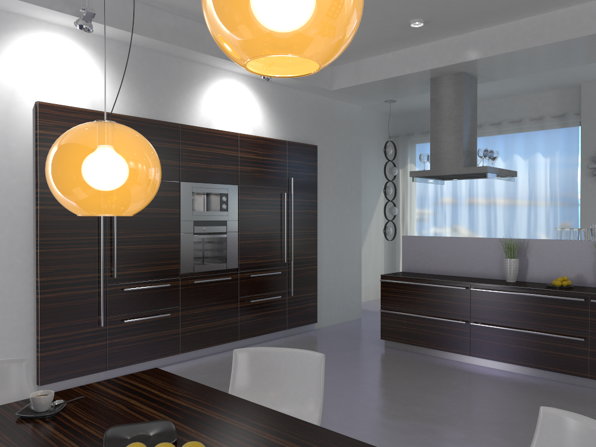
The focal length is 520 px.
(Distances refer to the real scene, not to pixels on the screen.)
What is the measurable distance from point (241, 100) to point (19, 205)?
2.74 metres

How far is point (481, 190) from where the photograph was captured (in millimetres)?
8720

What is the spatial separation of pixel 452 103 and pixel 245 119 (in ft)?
7.95

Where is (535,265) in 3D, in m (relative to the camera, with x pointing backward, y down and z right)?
(-5.34, 0.44, 2.45)

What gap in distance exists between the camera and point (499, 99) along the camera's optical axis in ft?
28.2

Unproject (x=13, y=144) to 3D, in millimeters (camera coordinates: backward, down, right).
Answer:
(-4241, -648, -2341)

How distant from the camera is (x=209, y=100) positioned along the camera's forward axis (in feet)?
18.7

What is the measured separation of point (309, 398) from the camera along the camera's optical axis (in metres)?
2.68

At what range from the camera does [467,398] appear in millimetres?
4337

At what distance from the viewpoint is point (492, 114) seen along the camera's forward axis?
342 inches

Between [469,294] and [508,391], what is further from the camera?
[469,294]

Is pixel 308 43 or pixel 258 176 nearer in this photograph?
pixel 308 43

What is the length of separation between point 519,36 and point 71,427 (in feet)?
17.0

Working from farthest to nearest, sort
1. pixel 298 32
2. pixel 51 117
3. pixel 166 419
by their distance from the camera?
pixel 51 117, pixel 166 419, pixel 298 32

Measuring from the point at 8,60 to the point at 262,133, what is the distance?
9.34ft

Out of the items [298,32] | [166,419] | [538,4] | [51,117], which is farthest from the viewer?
[538,4]

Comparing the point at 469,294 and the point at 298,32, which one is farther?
the point at 469,294

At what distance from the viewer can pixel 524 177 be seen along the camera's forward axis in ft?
27.0

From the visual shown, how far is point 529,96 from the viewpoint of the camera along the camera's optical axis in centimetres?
827

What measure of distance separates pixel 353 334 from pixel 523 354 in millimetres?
2275

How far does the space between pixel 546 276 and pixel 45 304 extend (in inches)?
187

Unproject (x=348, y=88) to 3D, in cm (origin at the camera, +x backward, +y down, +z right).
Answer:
(-668, -175, 65)

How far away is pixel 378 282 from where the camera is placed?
969 cm
